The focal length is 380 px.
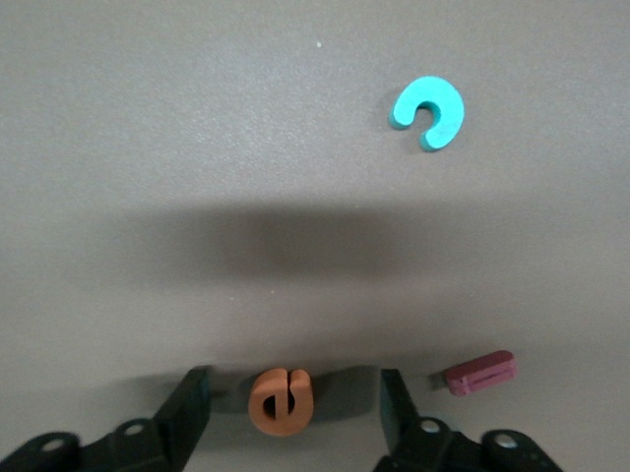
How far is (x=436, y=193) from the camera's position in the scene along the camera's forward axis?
145 mm

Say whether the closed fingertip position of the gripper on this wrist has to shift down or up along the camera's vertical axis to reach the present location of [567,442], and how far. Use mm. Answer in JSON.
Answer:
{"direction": "down", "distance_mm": 27}

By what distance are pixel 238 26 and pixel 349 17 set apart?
0.128ft

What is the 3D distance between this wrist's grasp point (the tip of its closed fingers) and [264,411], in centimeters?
2.0

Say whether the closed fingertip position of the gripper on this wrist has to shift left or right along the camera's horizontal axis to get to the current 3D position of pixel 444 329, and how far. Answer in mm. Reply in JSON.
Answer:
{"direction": "right", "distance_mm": 61}

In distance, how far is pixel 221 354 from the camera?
15.0 cm

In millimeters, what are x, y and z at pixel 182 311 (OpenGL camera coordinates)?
(-52, -27, -147)

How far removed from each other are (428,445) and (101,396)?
0.126 meters

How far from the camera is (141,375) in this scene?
0.491 feet

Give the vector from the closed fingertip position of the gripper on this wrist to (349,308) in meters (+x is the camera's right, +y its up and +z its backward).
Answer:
(0.023, 0.035, 0.014)

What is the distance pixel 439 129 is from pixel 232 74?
0.076 m

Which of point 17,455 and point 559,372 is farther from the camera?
point 559,372

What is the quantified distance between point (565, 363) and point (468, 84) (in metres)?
0.122

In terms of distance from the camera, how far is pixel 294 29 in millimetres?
133

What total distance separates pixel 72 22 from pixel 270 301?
0.119m

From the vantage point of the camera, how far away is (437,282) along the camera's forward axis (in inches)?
5.93

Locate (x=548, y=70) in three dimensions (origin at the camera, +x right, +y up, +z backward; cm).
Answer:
(8.6, 6.3, -14.0)

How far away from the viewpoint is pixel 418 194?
0.475 ft

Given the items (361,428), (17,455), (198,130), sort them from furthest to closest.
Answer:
(361,428), (198,130), (17,455)

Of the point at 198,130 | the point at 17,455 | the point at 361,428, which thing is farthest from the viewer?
the point at 361,428

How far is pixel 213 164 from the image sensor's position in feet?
0.455

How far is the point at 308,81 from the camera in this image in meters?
0.136

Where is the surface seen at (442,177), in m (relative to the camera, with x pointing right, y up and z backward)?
(0.047, 0.024, -0.144)

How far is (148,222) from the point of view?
0.462 feet

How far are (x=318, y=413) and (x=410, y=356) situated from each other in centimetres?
4.5

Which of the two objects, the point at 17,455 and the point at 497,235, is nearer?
the point at 17,455
